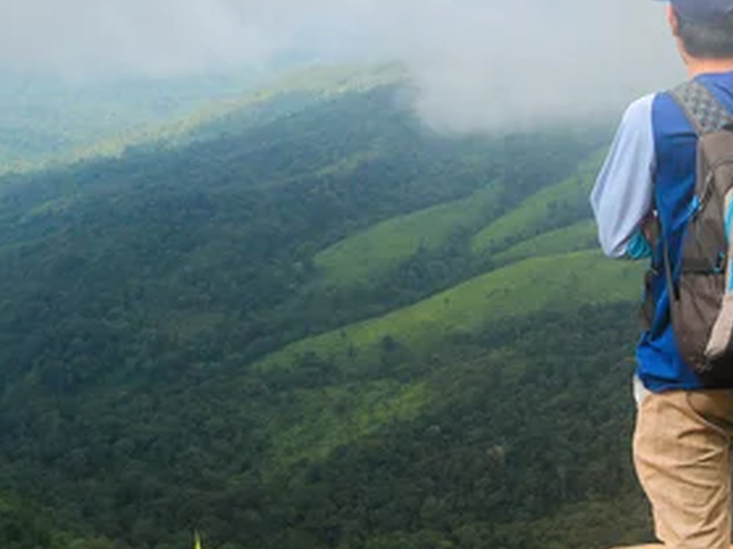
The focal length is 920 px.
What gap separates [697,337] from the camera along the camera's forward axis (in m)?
2.88

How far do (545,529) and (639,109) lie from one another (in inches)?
2846

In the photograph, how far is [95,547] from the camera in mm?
71391

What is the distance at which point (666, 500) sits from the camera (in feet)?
10.6

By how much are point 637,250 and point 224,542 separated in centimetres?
7957

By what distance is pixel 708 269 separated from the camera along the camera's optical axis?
2876mm

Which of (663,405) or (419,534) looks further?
(419,534)

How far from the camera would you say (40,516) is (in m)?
76.4

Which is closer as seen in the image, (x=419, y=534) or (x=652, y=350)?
(x=652, y=350)

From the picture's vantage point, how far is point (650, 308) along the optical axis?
10.6ft

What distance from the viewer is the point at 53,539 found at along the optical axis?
228ft

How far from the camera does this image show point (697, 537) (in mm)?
3160

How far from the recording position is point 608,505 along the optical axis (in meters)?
74.7

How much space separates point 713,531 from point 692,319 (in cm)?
81

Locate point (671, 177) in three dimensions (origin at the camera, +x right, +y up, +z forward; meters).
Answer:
(1.00, 0.32, 2.98)

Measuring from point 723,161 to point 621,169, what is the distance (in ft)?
1.10

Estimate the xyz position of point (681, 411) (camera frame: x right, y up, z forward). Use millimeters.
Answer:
(1094, -473, 3157)

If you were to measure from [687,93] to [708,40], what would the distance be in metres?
0.27

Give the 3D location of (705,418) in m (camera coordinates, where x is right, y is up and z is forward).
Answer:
(1.17, -0.50, 3.13)

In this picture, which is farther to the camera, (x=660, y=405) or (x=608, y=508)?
(x=608, y=508)

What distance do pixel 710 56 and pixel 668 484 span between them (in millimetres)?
1488
